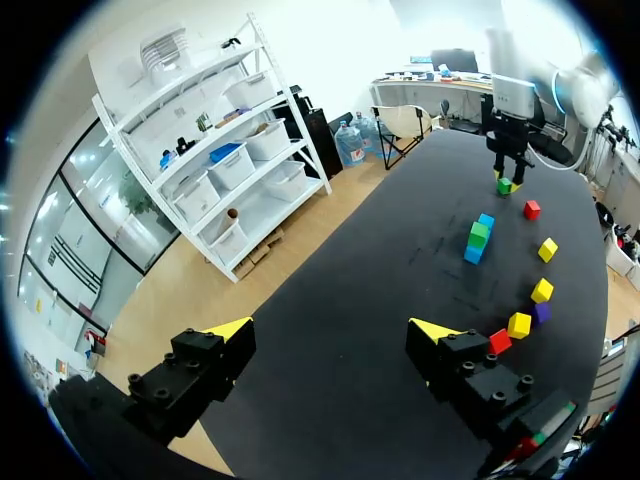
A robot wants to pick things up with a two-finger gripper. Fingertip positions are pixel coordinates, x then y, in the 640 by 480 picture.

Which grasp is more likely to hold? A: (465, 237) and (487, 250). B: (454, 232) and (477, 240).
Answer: A

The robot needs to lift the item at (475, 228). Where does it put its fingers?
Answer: [[463, 238], [489, 249]]

